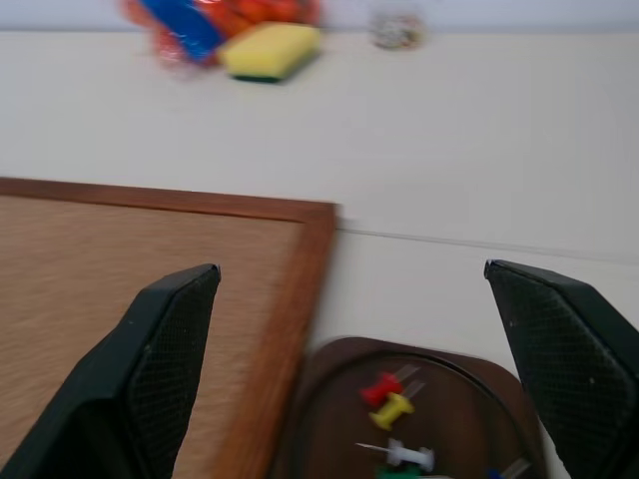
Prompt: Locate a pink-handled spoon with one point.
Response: not in this picture

Prompt: Is the tray located at (469, 419) in excess of 0.059 m from the lens?
Response: yes

